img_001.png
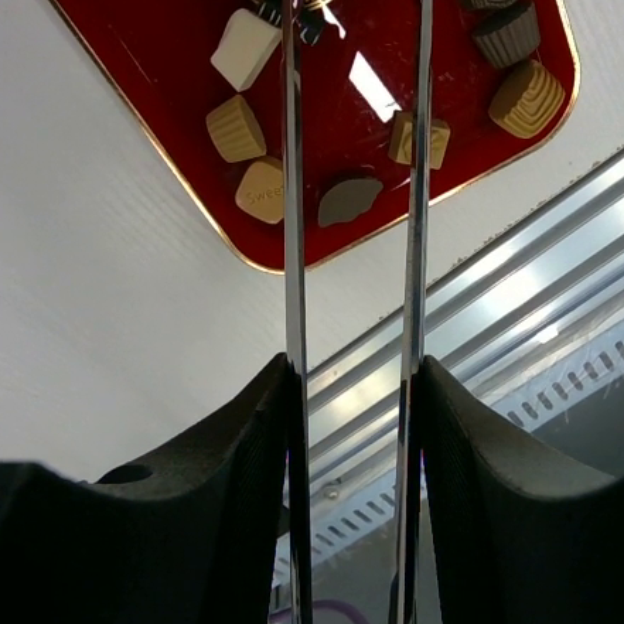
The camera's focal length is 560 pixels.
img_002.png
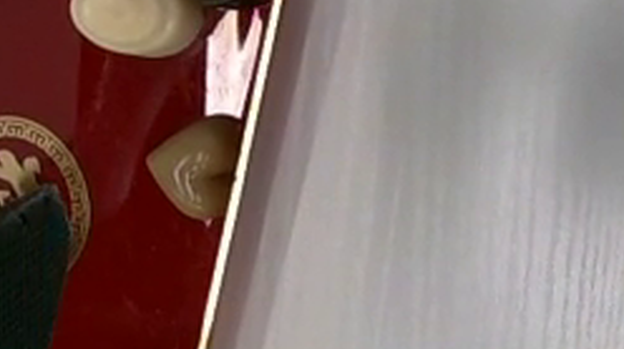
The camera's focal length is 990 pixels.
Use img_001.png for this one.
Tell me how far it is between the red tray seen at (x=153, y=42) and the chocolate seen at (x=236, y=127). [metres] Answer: Best guess: 0.05 m.
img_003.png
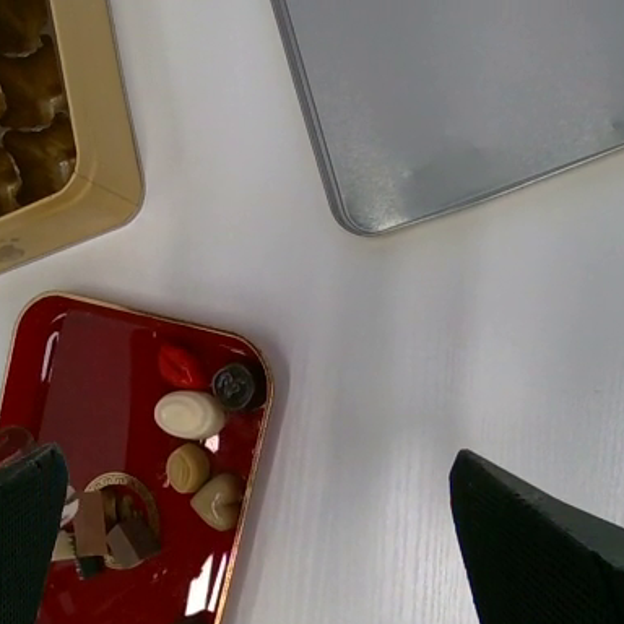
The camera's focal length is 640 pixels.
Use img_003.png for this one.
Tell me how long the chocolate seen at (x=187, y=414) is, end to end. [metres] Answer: I'd say 0.04 m.
